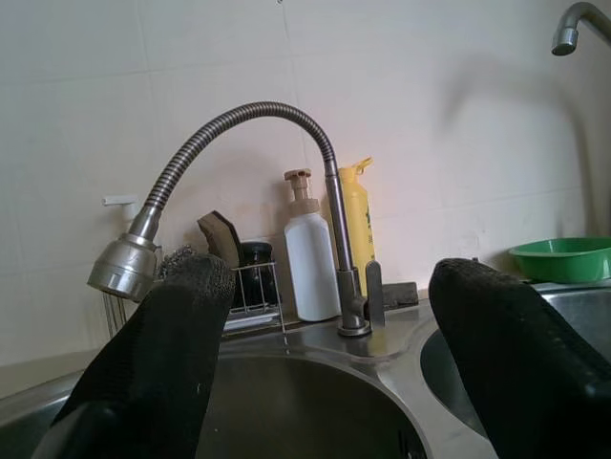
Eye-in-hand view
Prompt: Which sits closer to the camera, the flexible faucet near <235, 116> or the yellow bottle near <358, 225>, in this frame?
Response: The flexible faucet is closest.

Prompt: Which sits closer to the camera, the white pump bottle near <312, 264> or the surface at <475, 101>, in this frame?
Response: The white pump bottle near <312, 264> is closest.

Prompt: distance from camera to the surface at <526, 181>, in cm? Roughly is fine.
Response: Roughly 58 centimetres.

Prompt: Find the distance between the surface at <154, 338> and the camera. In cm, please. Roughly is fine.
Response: Around 6 centimetres.

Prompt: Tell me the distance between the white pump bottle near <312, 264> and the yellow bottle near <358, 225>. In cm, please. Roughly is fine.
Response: My estimate is 8 centimetres.

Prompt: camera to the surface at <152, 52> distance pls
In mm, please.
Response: 514 millimetres from the camera.

